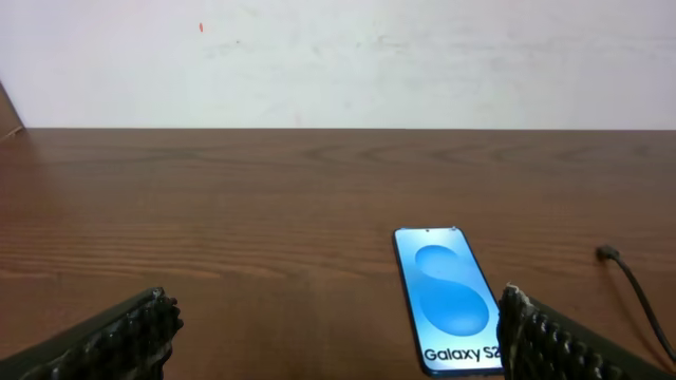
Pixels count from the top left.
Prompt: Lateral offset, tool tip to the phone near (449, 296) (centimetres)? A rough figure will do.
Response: 9 centimetres to the right.

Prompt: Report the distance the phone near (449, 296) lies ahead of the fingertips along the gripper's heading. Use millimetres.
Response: Still 153 millimetres.

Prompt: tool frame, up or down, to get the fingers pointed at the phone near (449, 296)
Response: It's down.

